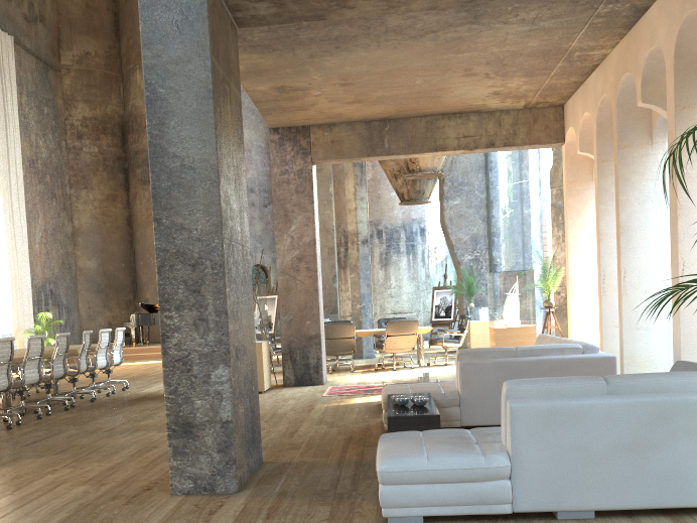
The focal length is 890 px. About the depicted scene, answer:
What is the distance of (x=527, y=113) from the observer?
13268mm

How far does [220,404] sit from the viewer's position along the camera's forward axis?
556 cm

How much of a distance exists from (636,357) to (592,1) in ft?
12.9

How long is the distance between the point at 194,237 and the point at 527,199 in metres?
23.6

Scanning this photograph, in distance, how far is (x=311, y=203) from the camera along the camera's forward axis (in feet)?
43.8

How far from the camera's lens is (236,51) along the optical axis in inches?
263

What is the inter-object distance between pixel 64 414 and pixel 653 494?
8.16 metres

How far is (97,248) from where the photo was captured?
27719 millimetres

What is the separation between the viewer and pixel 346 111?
12640 millimetres

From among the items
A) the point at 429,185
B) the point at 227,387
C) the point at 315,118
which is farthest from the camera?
the point at 429,185

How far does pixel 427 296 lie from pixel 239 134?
20667mm

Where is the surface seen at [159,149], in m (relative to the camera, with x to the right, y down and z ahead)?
(-1.19, -0.70, 5.66)

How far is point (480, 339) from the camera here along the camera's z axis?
1754 cm

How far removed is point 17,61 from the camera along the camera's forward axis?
24251 mm

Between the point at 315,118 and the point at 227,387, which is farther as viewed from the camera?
the point at 315,118

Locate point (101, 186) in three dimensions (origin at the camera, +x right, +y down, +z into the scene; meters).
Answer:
(-7.80, -2.33, 28.00)

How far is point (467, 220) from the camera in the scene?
19.7 metres

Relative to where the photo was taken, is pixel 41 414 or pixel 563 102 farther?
pixel 563 102

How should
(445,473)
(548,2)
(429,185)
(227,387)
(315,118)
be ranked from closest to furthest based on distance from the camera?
(445,473), (227,387), (548,2), (315,118), (429,185)

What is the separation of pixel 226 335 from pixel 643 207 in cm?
633

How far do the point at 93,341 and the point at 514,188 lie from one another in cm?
2544

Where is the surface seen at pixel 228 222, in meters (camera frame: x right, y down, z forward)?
(-0.79, -0.25, 5.84)

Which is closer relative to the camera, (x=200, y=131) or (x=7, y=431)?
(x=200, y=131)
